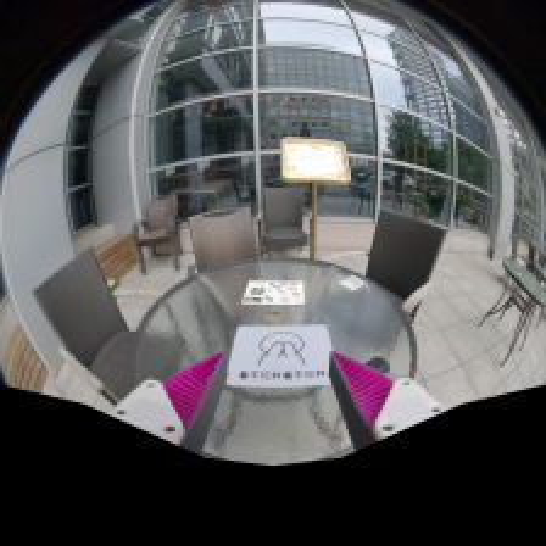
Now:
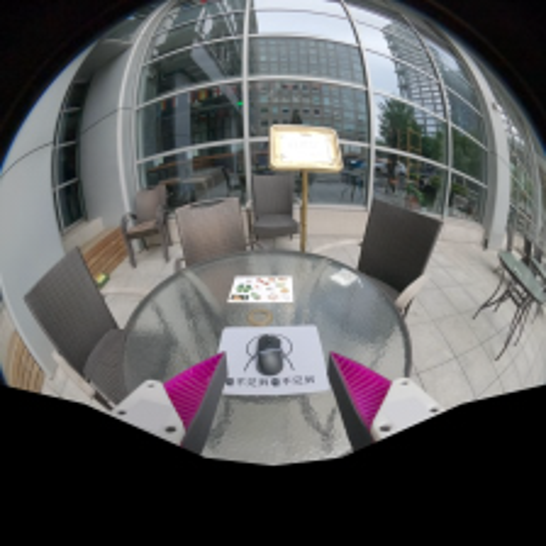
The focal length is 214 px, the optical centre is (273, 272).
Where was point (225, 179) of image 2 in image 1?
[235, 191]
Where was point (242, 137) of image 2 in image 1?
[253, 149]
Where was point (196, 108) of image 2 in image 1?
[206, 119]
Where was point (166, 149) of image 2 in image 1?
[178, 159]
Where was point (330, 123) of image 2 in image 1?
[338, 135]
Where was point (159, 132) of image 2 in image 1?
[171, 142]
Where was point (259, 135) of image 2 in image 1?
[269, 147]
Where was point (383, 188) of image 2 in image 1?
[391, 201]
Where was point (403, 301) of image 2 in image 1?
[408, 306]
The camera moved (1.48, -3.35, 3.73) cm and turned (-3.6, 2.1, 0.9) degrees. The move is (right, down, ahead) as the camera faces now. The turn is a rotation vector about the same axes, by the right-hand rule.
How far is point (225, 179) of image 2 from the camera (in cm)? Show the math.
Same point in image 1: (235, 191)
Lens distortion: too large to triangulate
Depth: about 293.8 cm
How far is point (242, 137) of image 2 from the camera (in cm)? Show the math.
Same point in image 1: (253, 149)
Lens distortion: too large to triangulate
Depth: about 261.7 cm
